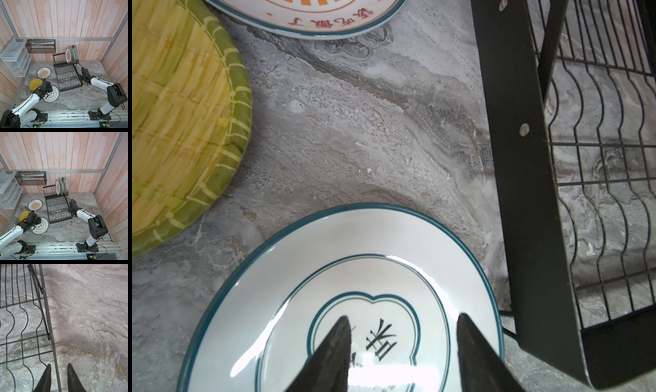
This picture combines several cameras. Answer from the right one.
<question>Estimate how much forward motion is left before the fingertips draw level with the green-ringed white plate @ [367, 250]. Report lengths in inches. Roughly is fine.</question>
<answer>3 in</answer>
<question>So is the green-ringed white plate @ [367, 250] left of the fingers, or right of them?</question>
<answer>Left</answer>
